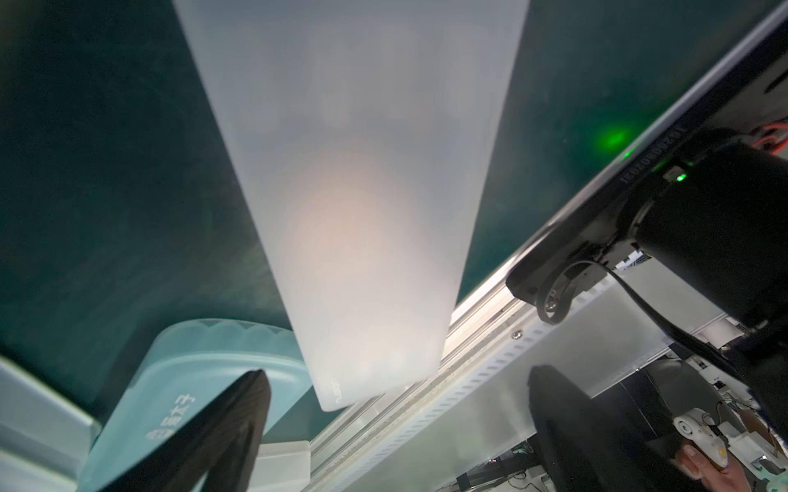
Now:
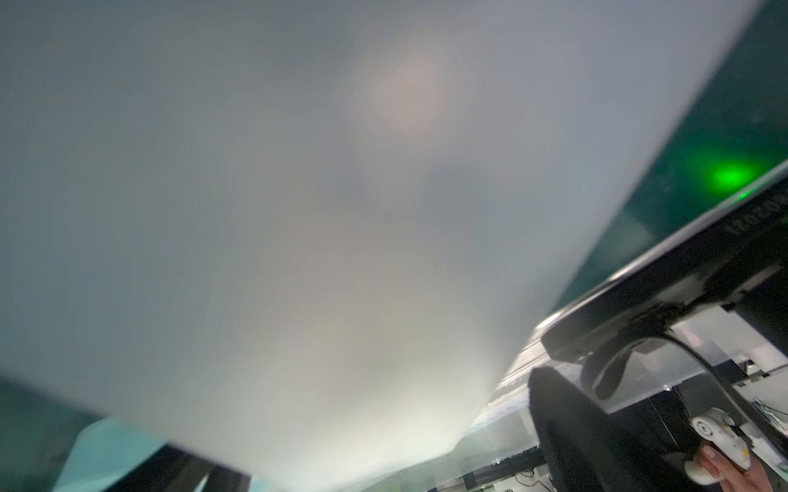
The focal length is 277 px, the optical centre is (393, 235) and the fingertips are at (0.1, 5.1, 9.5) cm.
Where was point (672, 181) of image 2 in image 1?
[567, 135]
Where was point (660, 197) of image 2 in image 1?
[561, 148]
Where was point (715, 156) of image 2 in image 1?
[597, 122]
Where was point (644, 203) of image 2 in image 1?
[553, 154]
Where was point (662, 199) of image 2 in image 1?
[563, 149]
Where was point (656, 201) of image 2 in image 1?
[559, 151]
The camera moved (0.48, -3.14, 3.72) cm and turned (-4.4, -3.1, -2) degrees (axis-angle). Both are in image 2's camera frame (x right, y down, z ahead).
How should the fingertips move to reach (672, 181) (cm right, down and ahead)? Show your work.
In image 1: (567, 135)
Lens distortion: small
Corrected for the turn = (567, 135) rotated by (4.4, 3.1, 2) degrees = (599, 113)
Parallax in x = 599 − 672 = -73 px
Pixels from centre = 599 − 393 = 206 px
Depth = (focal length × move right − pixels from centre × move ahead) ÷ parallax = (277 × 0.48 − 206 × 3.72) ÷ (-73) = (132.96 − 766.32) ÷ (-73) = -633.36 ÷ (-73) = 8.7 cm
Right of the camera ≈ 8.8 cm
Down from the camera ≈ -1.5 cm
Offset = (right, down, depth) − fingertips = (8.8, -1.5, 8.7) − (0.1, 5.1, 9.5) = (8.7, -6.6, -0.8) cm
If I closed now, would that point be between the fingertips? no
